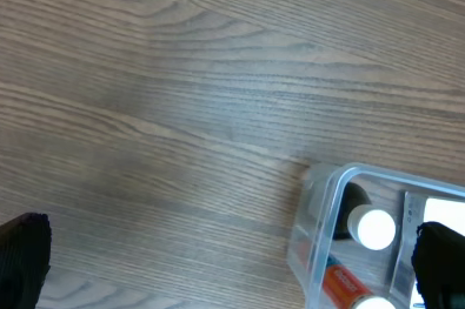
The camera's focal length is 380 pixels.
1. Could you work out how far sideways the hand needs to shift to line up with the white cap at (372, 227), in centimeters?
Roughly 10.4 centimeters right for the white cap at (372, 227).
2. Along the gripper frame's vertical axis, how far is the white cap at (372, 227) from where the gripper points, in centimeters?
The up/down move of the end effector in its own frame that lines it up with the white cap at (372, 227) is 13.5 centimeters down.
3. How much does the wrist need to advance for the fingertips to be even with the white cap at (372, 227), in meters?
0.140 meters.
